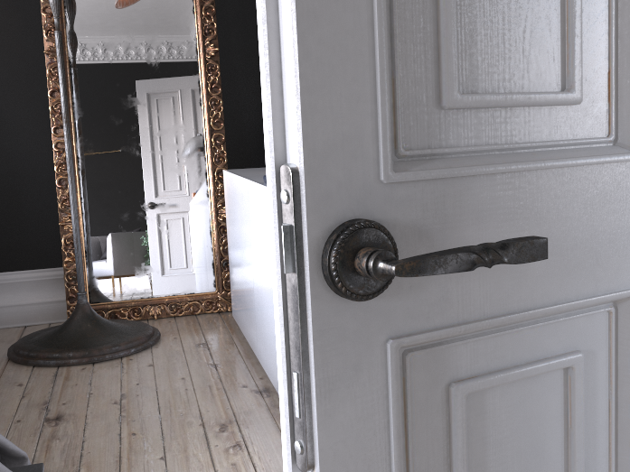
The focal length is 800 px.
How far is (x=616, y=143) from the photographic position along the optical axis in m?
0.95

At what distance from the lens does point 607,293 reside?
939 millimetres

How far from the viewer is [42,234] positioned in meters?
4.86

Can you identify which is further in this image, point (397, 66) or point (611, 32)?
point (611, 32)

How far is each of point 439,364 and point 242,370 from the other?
2.96 meters

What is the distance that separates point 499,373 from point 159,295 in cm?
413

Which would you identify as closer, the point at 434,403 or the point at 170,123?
the point at 434,403

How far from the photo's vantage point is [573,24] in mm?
887

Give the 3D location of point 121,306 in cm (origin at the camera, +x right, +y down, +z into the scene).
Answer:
(-113, 41, 478)

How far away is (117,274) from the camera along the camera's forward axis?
480 cm

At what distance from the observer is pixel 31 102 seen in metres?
4.75

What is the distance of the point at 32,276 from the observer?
4860mm

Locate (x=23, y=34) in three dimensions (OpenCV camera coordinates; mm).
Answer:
(-1665, -1157, 4698)

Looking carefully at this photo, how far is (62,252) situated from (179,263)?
662 mm

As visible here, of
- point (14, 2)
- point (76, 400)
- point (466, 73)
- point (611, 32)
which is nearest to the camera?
point (466, 73)

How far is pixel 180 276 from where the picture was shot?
488cm

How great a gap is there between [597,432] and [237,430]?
2.18 meters

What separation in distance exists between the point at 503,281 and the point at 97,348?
346cm

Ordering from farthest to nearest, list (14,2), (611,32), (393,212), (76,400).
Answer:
(14,2)
(76,400)
(611,32)
(393,212)

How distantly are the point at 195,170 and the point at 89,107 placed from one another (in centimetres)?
70

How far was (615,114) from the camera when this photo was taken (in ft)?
3.10

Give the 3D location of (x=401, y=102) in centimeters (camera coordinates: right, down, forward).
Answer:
(9, -13, 80)

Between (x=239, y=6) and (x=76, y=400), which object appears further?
(x=239, y=6)
